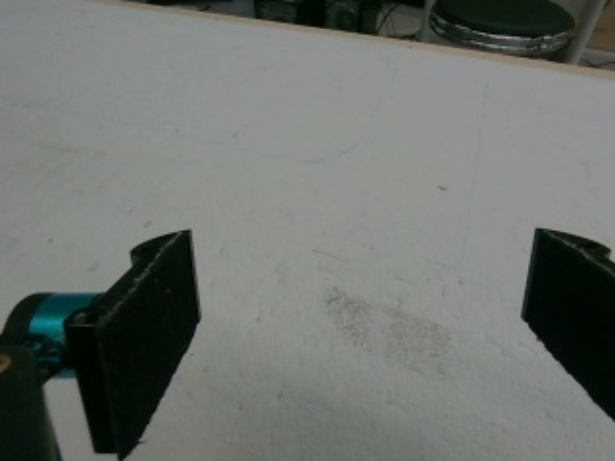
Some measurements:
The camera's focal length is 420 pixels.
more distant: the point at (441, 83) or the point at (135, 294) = point at (441, 83)
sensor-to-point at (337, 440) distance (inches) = 5.1
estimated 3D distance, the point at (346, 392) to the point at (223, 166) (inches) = 5.8
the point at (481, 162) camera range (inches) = 9.5
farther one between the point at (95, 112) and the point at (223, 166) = point at (95, 112)
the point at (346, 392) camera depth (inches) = 5.6
